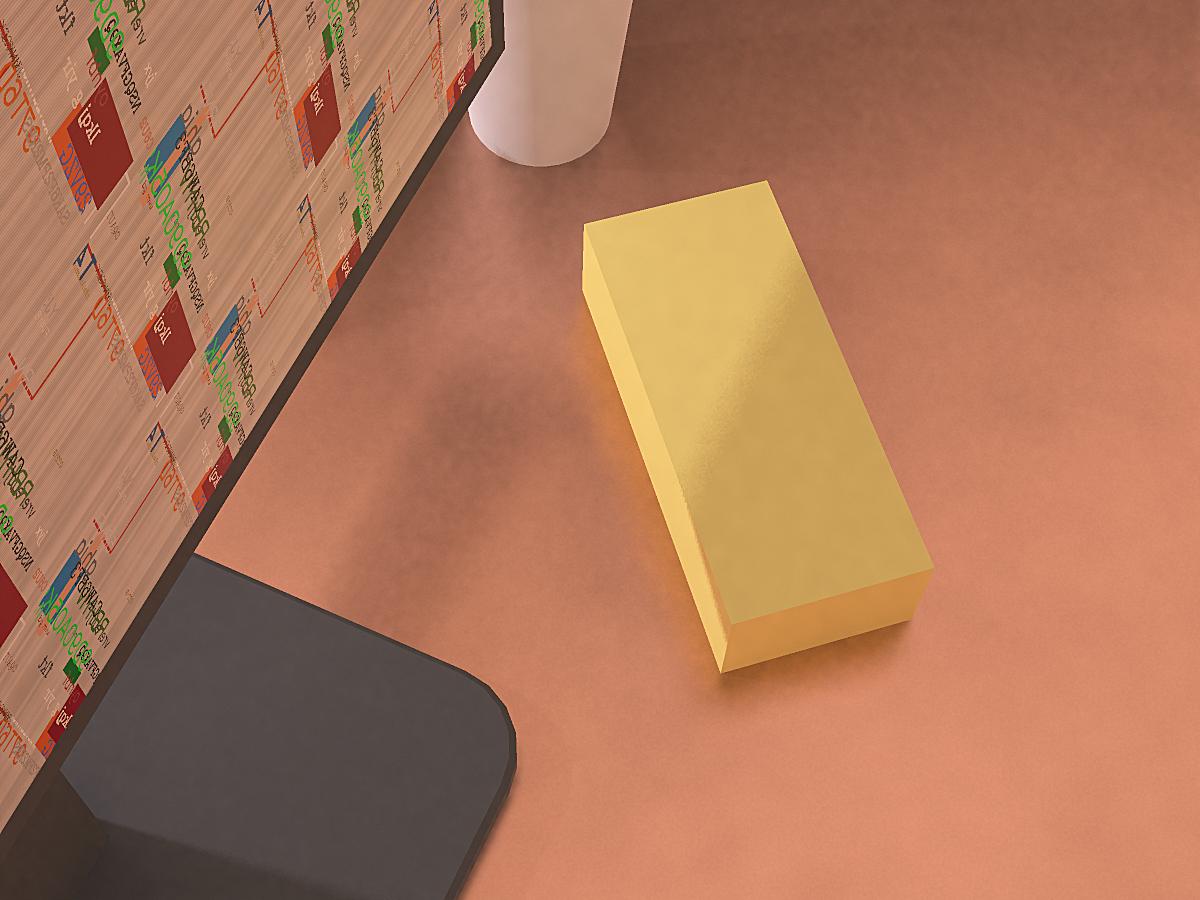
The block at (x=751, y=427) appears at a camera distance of 51 cm.
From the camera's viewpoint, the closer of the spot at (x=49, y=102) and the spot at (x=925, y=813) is the spot at (x=49, y=102).
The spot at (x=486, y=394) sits 56 cm from the camera.
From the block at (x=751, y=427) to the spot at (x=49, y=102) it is 26 cm.
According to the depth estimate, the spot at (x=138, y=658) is 50 cm from the camera.
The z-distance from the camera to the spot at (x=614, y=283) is 54 cm.
